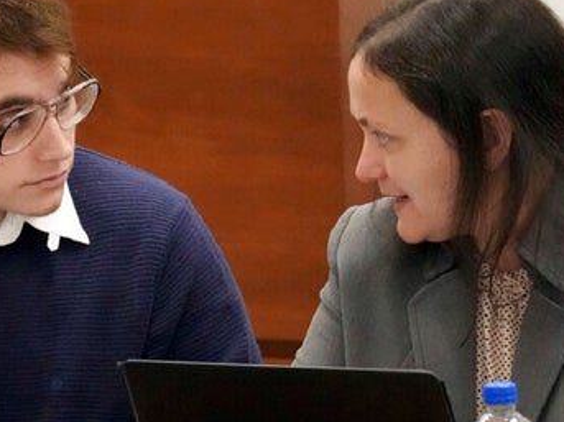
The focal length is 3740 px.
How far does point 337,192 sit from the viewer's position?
23.7ft

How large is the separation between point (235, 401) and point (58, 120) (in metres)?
1.24

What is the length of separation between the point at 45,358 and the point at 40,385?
38 millimetres

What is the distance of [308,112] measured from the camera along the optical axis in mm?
7152

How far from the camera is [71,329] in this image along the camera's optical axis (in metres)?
5.23

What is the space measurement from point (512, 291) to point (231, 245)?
261cm

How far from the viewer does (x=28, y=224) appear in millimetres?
5304

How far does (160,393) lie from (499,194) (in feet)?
2.66

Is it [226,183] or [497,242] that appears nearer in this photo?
[497,242]

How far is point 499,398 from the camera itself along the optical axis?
3.97 meters

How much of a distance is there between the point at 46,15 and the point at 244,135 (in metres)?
2.12

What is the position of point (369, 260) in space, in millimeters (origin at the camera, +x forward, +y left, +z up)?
(4985, -116, -66)

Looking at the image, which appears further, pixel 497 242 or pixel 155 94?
pixel 155 94

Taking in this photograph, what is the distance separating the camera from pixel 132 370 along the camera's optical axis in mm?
4013

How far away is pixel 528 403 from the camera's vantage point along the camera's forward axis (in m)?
4.66

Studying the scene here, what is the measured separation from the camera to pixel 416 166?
15.1ft

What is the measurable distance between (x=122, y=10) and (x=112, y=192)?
6.38ft

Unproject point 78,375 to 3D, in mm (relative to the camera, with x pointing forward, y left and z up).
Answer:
(5224, 285, -230)

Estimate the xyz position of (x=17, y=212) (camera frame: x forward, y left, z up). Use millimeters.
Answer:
(5205, 369, -2)

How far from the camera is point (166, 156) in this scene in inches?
288
